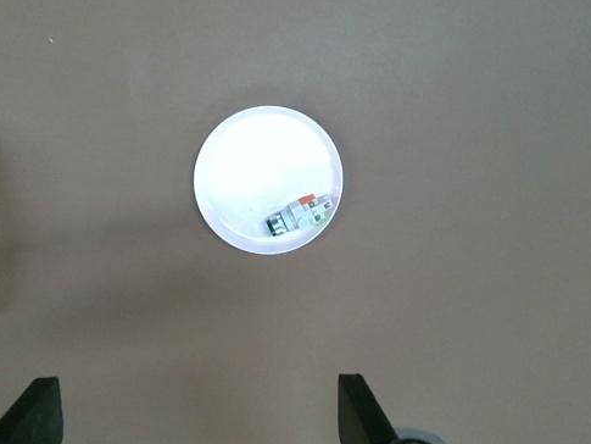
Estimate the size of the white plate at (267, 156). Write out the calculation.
Real size ≈ 18.4 cm
Edges: (215, 232), (319, 128)
Size in pixels = √((319 − 215)² + (232 − 128)²) = 147 px
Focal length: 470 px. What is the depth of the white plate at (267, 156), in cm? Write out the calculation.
Distance from the camera = focal length × real size / size in pixels = 470 × 18.4 / 147 = 58.8 cm
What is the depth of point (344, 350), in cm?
64.0
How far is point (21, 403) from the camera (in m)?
0.131
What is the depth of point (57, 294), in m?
0.640
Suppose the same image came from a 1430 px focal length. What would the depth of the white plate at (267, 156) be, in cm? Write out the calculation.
Distance from the camera = focal length × real size / size in pixels = 1430 × 18.4 / 147 = 179.0 cm
